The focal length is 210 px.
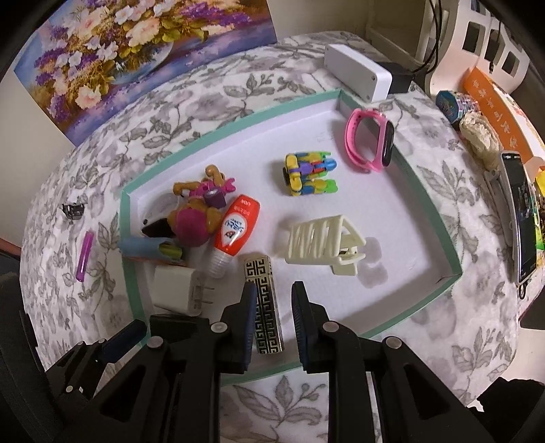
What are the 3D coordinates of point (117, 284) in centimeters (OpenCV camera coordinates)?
(-19.6, 6.3, 20.7)

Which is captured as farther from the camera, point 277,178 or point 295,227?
point 277,178

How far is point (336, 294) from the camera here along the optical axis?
6.39 inches

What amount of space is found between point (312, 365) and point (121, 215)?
240 millimetres

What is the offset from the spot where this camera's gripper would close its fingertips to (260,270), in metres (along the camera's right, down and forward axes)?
(-0.010, -0.008, 0.033)

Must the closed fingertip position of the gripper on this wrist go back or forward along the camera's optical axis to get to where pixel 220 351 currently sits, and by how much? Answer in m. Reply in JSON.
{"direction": "back", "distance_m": 0.059}

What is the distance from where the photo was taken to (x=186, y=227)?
165 mm

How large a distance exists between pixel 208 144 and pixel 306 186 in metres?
0.123

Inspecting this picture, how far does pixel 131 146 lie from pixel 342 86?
341 millimetres

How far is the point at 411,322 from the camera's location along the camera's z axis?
0.469ft

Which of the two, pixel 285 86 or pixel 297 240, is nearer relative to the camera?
pixel 297 240

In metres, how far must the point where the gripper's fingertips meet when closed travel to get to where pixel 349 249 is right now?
0.057

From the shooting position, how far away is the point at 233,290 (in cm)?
17.9

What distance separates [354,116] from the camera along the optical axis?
0.569 ft

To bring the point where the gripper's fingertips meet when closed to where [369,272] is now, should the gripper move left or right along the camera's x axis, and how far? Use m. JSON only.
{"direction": "right", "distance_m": 0.082}

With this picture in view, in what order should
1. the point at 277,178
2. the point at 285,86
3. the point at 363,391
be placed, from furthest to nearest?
1. the point at 285,86
2. the point at 277,178
3. the point at 363,391

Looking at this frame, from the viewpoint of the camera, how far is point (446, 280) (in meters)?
0.133

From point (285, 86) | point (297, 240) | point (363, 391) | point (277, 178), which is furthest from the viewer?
point (285, 86)

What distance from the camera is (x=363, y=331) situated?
0.490 ft

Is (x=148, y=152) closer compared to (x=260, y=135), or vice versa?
(x=260, y=135)

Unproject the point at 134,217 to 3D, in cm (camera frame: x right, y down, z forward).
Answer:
(-16.8, -2.1, 21.5)

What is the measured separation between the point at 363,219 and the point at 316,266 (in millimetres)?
60

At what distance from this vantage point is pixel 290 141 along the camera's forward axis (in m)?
0.210

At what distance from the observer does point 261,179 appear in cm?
20.3

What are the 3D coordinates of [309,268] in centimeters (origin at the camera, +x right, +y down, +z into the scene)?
(3.2, 2.9, 17.2)

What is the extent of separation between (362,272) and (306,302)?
0.292 feet

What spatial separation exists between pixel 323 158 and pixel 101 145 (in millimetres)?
450
